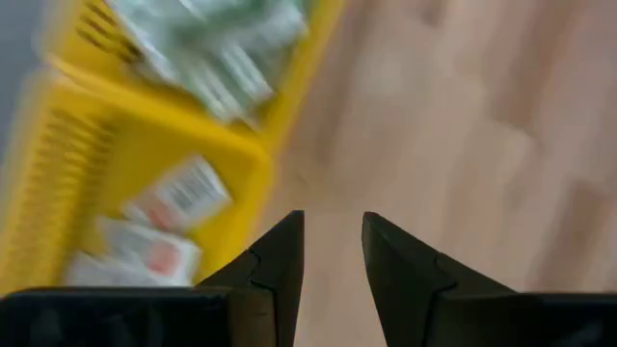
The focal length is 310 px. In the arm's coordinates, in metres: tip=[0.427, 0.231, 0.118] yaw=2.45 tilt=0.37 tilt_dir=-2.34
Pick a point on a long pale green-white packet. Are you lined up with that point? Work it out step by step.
Long pale green-white packet: at (217, 43)
Spot straight below the gripper: (321, 206)
Gap right in the picture ≈ -0.055 m
Gap up in the picture ≈ 0.085 m
Picture right, in the arm's axes = (cos(yaw), sin(yaw)) = (cos(2.45), sin(2.45)) = (-0.770, 0.638)
Picture up, in the arm's axes = (-sin(yaw), cos(yaw)) = (-0.638, -0.770)
Move = gap right × picture right + gap up × picture up = -0.055 × (-0.770, 0.638) + 0.085 × (-0.638, -0.770) = (-0.012, -0.101) m
Goal = tip + move = (0.427, 0.231) + (-0.012, -0.101) = (0.415, 0.130) m
Distance to move = √((-0.012)² + (-0.101)²) = 0.102 m
Lined up (within 0.02 m)? 0.102 ≥ 0.02, so no
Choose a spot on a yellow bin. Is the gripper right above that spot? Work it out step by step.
Yellow bin: at (94, 147)
Spot straight below the gripper: (321, 206)
Gap right in the picture ≈ -0.132 m
Gap up in the picture ≈ 0.037 m
Picture right, in the arm's axes = (cos(yaw), sin(yaw)) = (cos(2.45), sin(2.45)) = (-0.770, 0.638)
Picture up, in the arm's axes = (-sin(yaw), cos(yaw)) = (-0.638, -0.770)
Move = gap right × picture right + gap up × picture up = -0.132 × (-0.770, 0.638) + 0.037 × (-0.638, -0.770) = (0.078, -0.113) m
Goal = tip + move = (0.427, 0.231) + (0.078, -0.113) = (0.505, 0.118) m
Distance to move = √(0.078² + (-0.113)²) = 0.137 m
Lined up (within 0.02 m)? 0.137 ≥ 0.02, so no
